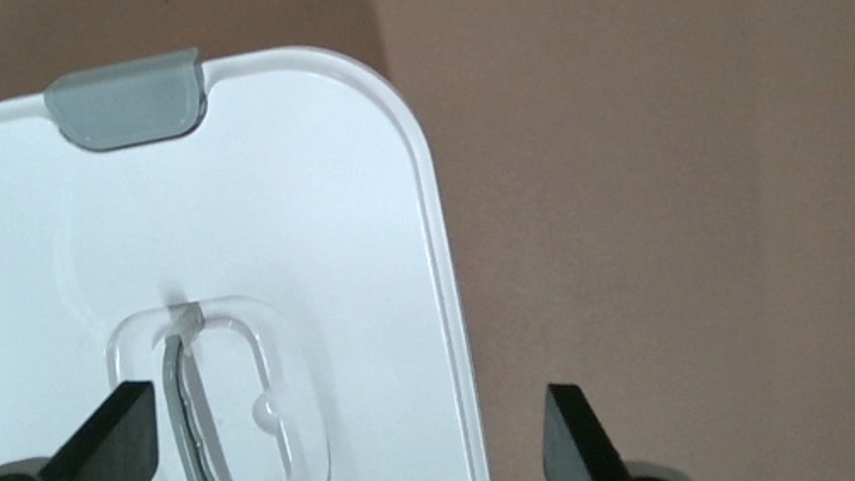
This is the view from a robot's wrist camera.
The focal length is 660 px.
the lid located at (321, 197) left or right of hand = left
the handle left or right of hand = left
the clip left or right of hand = left
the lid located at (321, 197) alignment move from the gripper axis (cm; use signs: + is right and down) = -2.0, -4.0
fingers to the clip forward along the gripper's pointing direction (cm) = 10.9
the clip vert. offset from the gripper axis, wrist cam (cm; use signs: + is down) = -8.1
